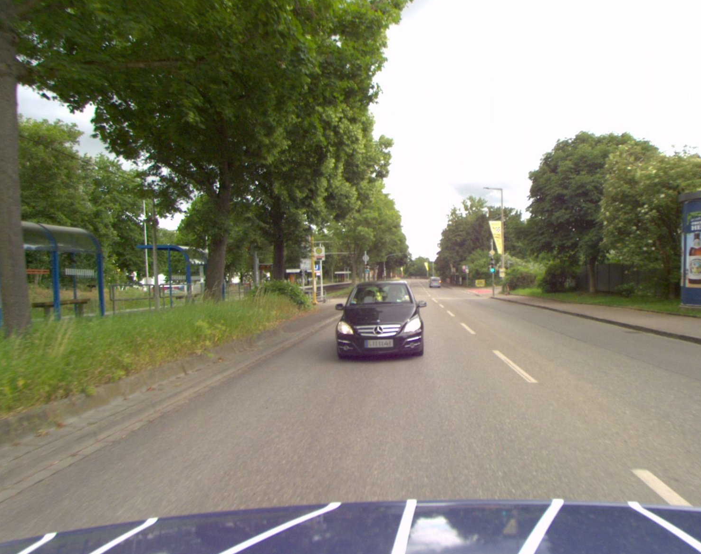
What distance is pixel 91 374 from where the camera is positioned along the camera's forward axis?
18.4ft

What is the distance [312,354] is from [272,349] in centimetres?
100

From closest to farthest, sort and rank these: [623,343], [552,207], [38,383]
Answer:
1. [38,383]
2. [623,343]
3. [552,207]

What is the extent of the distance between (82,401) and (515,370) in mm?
6388

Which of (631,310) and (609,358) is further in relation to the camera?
(631,310)

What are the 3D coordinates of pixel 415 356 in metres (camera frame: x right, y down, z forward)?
(1.32, 1.55, 8.27)

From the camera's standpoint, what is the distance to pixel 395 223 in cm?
4346

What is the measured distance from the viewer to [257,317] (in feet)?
38.4

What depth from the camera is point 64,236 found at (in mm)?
12198

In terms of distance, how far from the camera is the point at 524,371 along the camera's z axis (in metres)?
7.41

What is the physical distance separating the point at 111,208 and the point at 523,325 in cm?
3396

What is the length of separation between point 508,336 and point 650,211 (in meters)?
8.45

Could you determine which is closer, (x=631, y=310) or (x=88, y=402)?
(x=88, y=402)

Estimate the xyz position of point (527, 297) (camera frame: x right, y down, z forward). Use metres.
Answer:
(13.18, 1.55, 30.21)

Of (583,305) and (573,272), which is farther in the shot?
(573,272)

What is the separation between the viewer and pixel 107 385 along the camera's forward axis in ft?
19.2

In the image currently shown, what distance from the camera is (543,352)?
9.41 metres

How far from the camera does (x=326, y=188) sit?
61.9 ft

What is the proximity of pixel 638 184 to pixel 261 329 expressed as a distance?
15.3m

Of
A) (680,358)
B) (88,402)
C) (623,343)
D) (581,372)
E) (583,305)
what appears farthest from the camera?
(583,305)

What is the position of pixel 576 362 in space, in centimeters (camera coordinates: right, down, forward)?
(459, 172, 813)

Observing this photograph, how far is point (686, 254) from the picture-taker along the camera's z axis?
43.6 ft

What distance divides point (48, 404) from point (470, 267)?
68.1m
